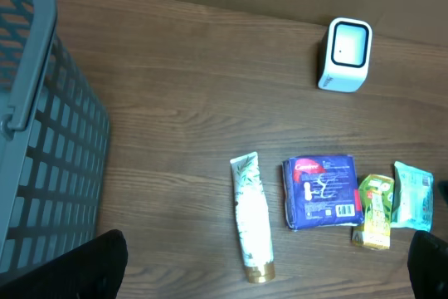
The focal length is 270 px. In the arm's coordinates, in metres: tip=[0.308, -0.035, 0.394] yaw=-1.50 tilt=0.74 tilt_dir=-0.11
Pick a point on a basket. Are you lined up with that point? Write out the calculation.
Basket: at (52, 134)
Going straight down, the gripper lands at: (224, 228)
Gap right in the image: about -0.193 m
Gap up in the image: about 0.097 m
Image right, in the arm's axes = (cos(yaw), sin(yaw)) = (cos(-1.50), sin(-1.50)) = (0.071, -0.997)
Image up, in the arm's axes = (-sin(yaw), cos(yaw)) = (0.997, 0.071)
Move = gap right * image right + gap up * image up = -0.193 * (0.071, -0.997) + 0.097 * (0.997, 0.071) = (0.083, 0.199) m
New position = tip + move = (0.308, -0.035) + (0.083, 0.199) = (0.391, 0.164) m
Length of the move = sqrt(0.083^2 + 0.199^2) = 0.216 m
Lined up (within 0.02 m)? 0.216 >= 0.02, so no
